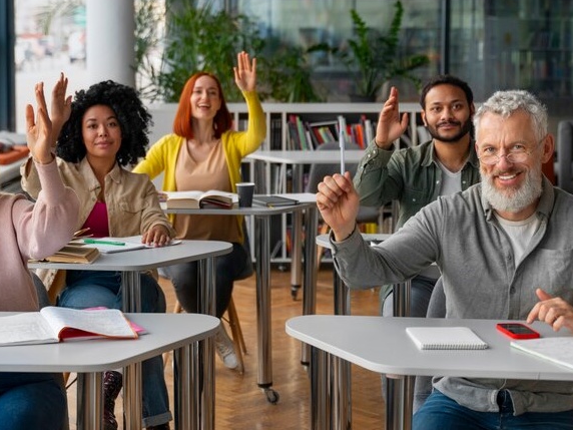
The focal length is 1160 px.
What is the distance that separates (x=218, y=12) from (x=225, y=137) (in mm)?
4714

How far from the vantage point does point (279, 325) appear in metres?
6.22

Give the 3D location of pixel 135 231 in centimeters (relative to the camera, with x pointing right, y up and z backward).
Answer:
(-55, -6, -421)

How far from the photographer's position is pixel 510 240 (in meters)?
2.82

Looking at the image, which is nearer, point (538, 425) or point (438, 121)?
point (538, 425)

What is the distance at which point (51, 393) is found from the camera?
2.74m

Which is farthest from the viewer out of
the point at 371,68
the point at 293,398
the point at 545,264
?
the point at 371,68

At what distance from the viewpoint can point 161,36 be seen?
31.9 ft

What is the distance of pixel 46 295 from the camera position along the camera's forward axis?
372 centimetres

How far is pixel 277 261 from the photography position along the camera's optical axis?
7924 millimetres

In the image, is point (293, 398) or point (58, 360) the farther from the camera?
point (293, 398)

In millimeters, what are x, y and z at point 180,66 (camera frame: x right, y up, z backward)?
(-852, 1196, -9323)

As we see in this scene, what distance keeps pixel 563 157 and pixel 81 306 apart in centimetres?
674

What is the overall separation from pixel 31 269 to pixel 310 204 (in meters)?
1.58

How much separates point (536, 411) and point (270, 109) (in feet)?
18.5

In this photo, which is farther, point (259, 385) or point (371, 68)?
point (371, 68)

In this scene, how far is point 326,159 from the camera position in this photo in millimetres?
6242

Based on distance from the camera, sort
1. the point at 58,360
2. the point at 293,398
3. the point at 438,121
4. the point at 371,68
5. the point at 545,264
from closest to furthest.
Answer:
the point at 58,360 < the point at 545,264 < the point at 438,121 < the point at 293,398 < the point at 371,68

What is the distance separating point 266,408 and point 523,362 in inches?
95.6

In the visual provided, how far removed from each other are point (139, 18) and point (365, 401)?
4931mm

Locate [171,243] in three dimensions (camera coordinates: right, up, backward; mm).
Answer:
(-385, -94, -3885)

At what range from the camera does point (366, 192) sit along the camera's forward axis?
4.09 meters

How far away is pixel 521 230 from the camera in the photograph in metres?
2.82
